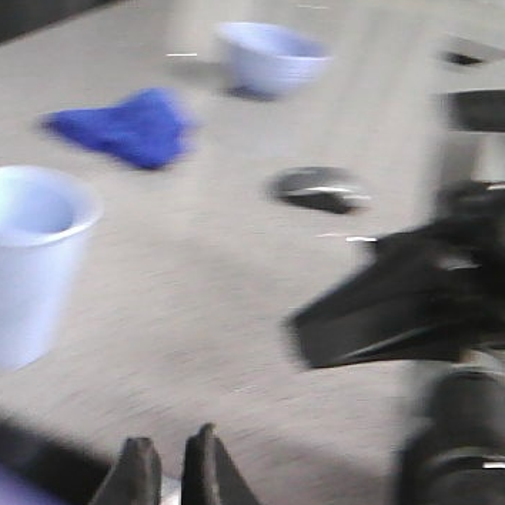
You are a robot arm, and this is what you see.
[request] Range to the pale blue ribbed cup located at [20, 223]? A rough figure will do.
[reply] 45 cm
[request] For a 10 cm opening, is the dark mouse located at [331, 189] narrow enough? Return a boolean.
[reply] True
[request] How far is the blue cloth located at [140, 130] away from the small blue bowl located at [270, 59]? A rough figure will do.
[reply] 29 cm
